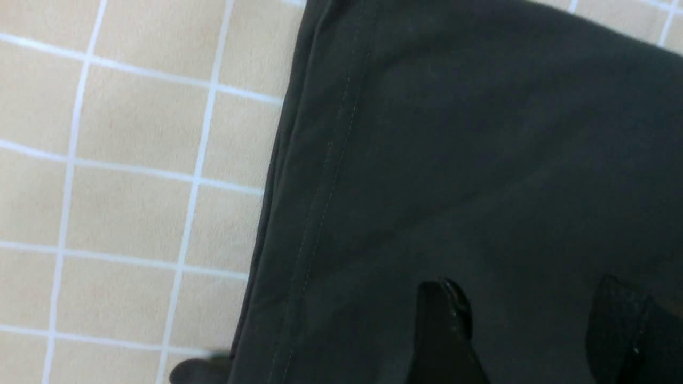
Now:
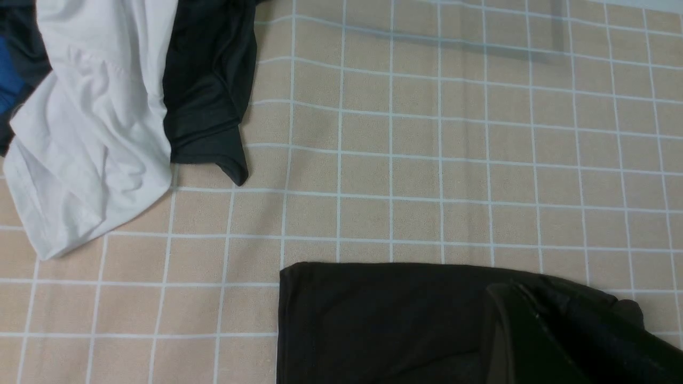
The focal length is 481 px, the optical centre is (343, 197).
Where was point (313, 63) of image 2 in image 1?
out of view
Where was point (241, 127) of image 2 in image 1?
out of view
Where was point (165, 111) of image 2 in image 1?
out of view
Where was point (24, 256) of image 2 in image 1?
out of view
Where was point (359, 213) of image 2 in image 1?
out of view
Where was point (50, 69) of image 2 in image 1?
out of view
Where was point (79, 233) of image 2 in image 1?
out of view
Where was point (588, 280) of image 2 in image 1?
out of view
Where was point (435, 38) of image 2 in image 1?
out of view
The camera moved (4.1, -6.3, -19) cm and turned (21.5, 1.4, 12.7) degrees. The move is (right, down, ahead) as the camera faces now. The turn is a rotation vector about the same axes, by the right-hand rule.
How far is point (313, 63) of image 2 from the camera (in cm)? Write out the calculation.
Same point in image 1: out of view, so can't triangulate
Depth ≈ 44.0 cm
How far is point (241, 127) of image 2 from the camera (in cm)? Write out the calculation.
Same point in image 1: out of view, so can't triangulate
Depth ≈ 41.8 cm
